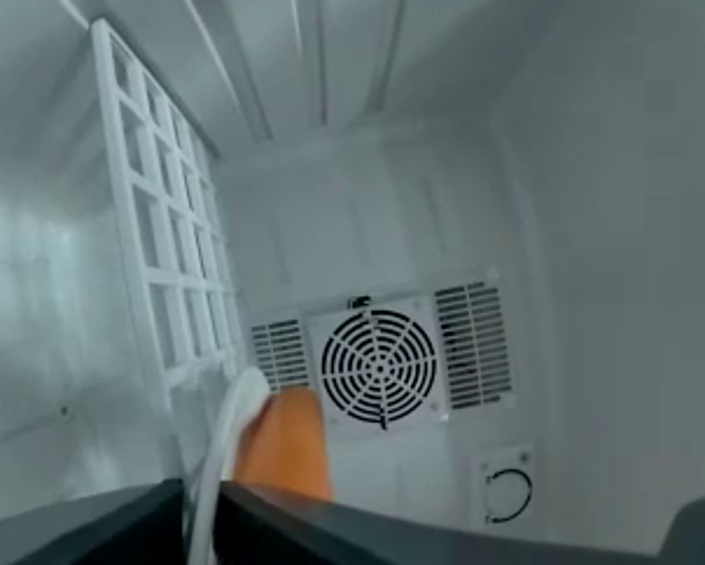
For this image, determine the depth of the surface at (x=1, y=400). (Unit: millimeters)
138mm

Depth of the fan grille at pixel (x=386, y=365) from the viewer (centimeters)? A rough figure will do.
25cm

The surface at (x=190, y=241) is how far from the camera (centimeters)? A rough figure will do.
14cm

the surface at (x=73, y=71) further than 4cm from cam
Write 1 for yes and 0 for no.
1

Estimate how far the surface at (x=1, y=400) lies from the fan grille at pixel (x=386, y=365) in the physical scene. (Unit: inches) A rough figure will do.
10in

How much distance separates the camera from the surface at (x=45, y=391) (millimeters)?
181mm

